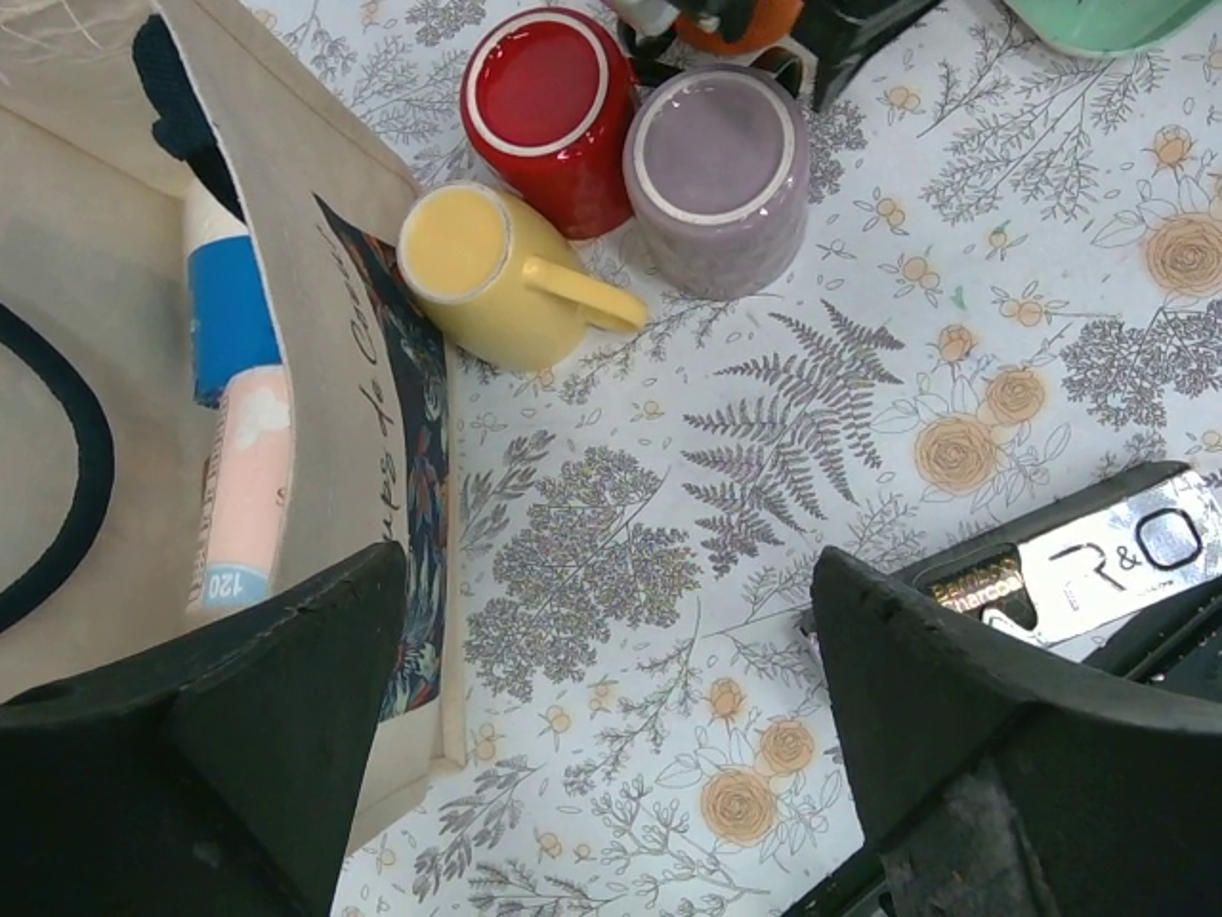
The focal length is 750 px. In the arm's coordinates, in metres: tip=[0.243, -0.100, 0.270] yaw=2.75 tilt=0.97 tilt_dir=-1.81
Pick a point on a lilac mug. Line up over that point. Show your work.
Lilac mug: at (715, 151)
Going straight down, the gripper lands at: (709, 543)
Gap right in the picture ≈ 0.009 m
Gap up in the picture ≈ 0.174 m
Picture right, in the arm's axes = (cos(yaw), sin(yaw)) = (cos(2.75), sin(2.75)) = (-0.924, 0.382)
Picture up, in the arm's axes = (-sin(yaw), cos(yaw)) = (-0.382, -0.924)
Move = gap right · picture right + gap up · picture up = 0.009 · (-0.924, 0.382) + 0.174 · (-0.382, -0.924) = (-0.075, -0.157) m
New position = tip + move = (0.243, -0.100) + (-0.075, -0.157) = (0.168, -0.257) m
Length of the move = √((-0.075)² + (-0.157)²) = 0.174 m
Lined up to begin with (within 0.02 m)? 0.174 ≥ 0.02, so no
